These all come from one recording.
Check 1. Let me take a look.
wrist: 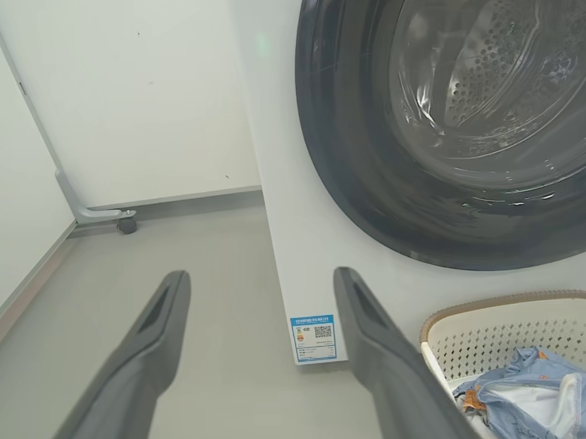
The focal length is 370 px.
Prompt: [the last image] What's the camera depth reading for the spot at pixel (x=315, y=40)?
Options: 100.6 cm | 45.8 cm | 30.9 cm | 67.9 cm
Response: 30.9 cm

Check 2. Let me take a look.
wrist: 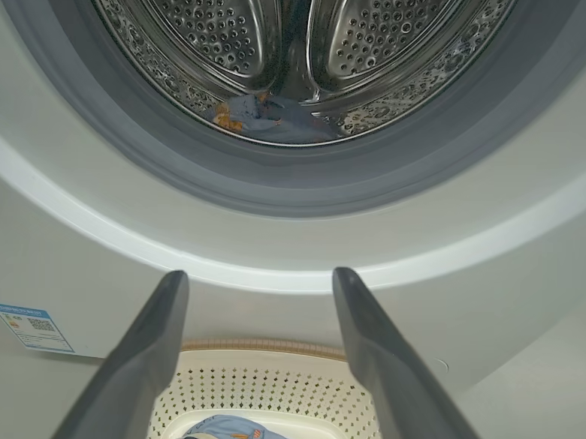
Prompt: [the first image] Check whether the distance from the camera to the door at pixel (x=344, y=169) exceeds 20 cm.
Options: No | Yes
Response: Yes

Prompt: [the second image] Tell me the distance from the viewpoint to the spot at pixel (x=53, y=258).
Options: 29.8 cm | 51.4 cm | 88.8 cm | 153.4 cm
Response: 29.8 cm

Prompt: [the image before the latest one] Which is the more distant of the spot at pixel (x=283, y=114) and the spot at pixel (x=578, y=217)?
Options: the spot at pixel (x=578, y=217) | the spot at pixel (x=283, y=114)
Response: the spot at pixel (x=578, y=217)

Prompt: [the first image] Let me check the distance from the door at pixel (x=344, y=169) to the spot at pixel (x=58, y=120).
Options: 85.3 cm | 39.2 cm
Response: 85.3 cm

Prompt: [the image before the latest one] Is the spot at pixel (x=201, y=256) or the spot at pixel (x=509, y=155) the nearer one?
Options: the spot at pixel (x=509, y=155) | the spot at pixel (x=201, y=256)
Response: the spot at pixel (x=509, y=155)

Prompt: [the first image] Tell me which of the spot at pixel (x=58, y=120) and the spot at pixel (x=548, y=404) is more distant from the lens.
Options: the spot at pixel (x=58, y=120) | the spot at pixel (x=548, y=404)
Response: the spot at pixel (x=58, y=120)

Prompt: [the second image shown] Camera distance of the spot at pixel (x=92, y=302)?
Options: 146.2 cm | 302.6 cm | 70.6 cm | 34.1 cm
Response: 34.1 cm

